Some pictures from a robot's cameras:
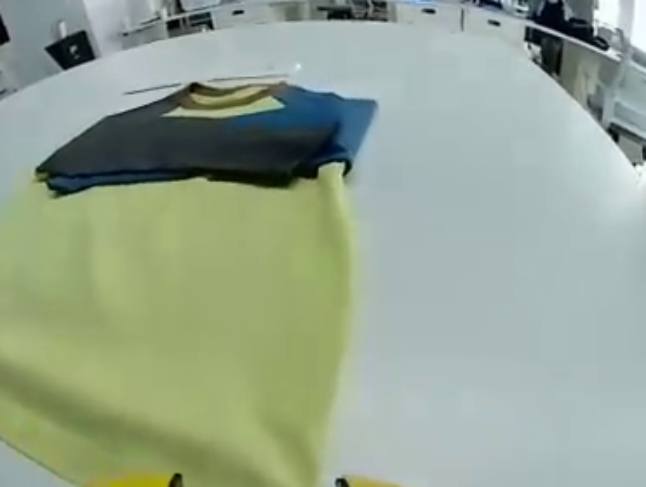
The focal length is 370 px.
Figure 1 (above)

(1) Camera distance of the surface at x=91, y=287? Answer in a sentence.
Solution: Its depth is about 0.189 m.
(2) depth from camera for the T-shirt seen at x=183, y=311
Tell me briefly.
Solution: 0.174 m from the camera.
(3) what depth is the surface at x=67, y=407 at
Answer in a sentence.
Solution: I'd say 0.129 m.
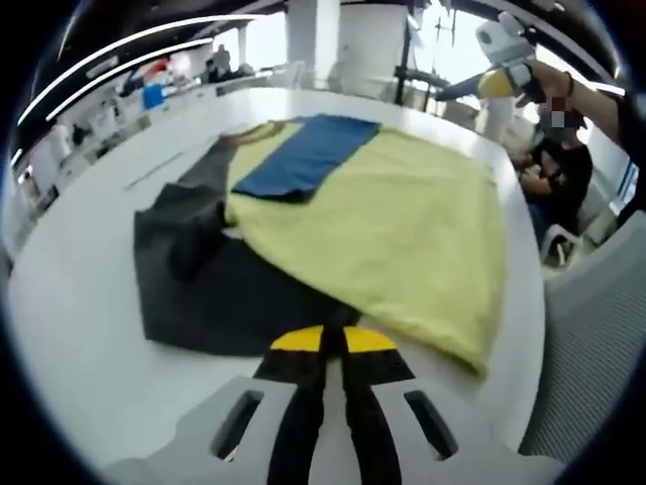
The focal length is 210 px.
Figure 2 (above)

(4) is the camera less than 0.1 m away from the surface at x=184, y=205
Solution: No.
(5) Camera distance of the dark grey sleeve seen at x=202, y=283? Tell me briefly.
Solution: About 0.133 m from the camera.
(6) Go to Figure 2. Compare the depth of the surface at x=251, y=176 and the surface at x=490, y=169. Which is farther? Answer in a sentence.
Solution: I'd go with the surface at x=490, y=169.
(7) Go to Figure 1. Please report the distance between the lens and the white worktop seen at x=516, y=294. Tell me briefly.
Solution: Approximately 0.181 m.
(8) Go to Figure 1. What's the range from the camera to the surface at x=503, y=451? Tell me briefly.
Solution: Approximately 0.119 m.
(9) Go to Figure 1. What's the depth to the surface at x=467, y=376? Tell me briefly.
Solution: 0.146 m.
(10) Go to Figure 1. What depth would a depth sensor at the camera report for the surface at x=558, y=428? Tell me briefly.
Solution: Looks like 0.124 m.
